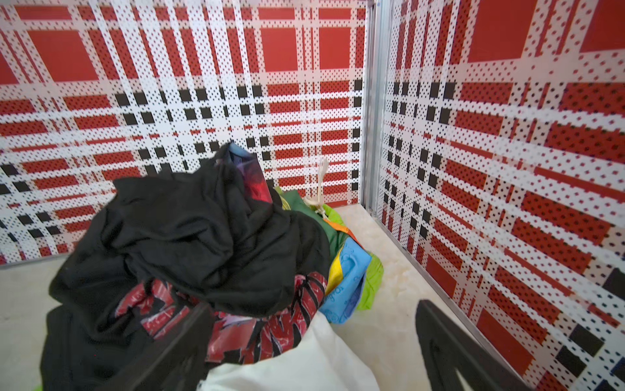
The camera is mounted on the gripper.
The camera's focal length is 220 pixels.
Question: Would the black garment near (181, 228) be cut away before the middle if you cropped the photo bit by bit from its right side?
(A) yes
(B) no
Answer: (B)

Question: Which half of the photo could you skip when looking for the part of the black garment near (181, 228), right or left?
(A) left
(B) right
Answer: (B)

